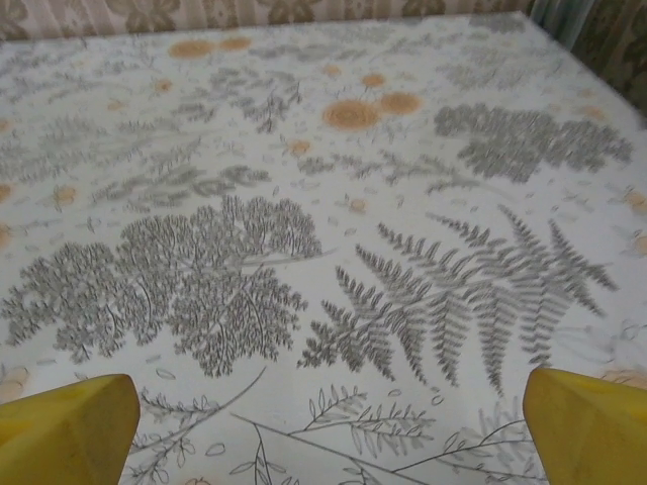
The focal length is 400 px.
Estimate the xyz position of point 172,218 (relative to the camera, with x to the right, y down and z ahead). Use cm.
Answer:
(-8.7, -1.3, 22.3)

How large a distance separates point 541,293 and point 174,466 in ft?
0.579

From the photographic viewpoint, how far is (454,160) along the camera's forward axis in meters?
0.256

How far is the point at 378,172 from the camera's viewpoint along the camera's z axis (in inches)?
9.80

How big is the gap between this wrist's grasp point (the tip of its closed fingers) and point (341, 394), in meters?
0.071

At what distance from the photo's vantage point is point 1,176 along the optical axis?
0.247 metres

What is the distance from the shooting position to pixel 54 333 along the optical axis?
17.7 centimetres

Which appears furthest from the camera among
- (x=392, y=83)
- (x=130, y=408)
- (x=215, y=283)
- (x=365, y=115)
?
(x=392, y=83)

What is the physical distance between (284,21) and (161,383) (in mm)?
381

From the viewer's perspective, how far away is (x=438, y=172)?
24.9 cm

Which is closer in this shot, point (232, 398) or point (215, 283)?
point (232, 398)

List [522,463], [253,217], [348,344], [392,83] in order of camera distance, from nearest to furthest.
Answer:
1. [522,463]
2. [348,344]
3. [253,217]
4. [392,83]

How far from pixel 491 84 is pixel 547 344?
0.232 meters

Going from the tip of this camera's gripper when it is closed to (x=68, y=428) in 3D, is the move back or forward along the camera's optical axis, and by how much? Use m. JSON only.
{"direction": "back", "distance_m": 0.022}

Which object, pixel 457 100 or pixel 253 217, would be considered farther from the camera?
pixel 457 100

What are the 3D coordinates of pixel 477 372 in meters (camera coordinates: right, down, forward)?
(0.064, 0.055, 0.165)

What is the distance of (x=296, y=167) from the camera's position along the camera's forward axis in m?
0.252

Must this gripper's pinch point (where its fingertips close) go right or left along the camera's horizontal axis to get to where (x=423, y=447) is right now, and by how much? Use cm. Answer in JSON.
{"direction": "right", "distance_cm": 3.5}

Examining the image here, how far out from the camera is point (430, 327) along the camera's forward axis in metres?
0.179

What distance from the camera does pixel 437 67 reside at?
33.9 centimetres

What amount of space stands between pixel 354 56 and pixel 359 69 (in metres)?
0.025

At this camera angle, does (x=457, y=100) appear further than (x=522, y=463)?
Yes

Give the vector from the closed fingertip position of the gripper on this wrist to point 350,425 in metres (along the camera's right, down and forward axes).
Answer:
(0.008, 0.035, 0.058)

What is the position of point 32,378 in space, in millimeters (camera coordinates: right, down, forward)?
(-123, 57, 164)

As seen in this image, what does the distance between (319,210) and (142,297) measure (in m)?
0.103

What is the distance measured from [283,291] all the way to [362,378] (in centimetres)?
5.6

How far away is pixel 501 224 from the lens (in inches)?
8.64
